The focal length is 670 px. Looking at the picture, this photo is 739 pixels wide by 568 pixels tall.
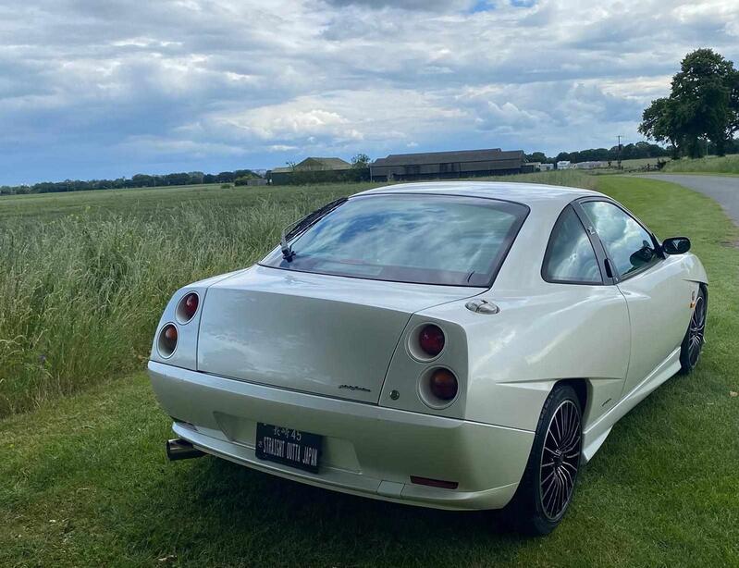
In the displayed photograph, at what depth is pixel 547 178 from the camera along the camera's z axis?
3378cm

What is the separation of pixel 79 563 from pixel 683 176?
5202 cm

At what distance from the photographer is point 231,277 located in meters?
3.42

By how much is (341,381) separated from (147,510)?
1.41 meters

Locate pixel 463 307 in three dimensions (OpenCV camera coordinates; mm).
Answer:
(385, 96, 2746)

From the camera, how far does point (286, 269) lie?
3.52 meters

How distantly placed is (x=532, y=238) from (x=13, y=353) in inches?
157

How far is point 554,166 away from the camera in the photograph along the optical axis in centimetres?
7150

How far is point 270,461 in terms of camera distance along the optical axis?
114 inches

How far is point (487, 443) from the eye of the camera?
2586 millimetres

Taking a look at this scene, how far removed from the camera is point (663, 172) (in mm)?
66312

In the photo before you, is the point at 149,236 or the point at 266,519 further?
the point at 149,236

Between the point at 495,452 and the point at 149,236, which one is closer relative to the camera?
the point at 495,452

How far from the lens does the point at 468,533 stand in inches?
123

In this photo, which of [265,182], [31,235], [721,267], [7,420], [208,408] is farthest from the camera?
[265,182]

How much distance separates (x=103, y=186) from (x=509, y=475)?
165ft

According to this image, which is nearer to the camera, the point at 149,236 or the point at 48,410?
the point at 48,410

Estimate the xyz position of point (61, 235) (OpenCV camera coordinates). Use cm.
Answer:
(-386, -61, 842)

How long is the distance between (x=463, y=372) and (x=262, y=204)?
447 inches

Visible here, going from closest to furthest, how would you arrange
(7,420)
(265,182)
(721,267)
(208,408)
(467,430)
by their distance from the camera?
1. (467,430)
2. (208,408)
3. (7,420)
4. (721,267)
5. (265,182)

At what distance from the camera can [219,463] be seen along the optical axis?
12.6ft

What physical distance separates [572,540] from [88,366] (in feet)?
13.3

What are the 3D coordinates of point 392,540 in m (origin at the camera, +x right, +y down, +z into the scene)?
(0.11, 1.17, 3.07)
